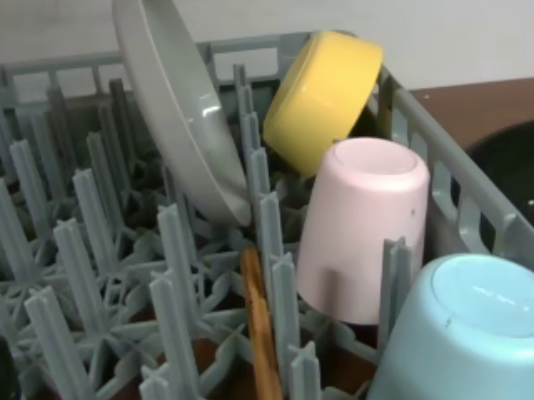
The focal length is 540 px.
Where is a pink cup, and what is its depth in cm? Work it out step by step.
Pixel: (372, 180)
Edge pixels: (347, 320), (383, 140)
Span in pixels = √((383 − 347)² + (320 − 140)²) = 184 px
True span ≈ 10.1 cm
Depth = focal length × true span ÷ span in pixels = 540 × 10.1 ÷ 184 = 29.6 cm
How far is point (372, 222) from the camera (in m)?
0.274
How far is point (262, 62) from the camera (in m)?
0.542
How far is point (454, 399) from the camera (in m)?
0.179
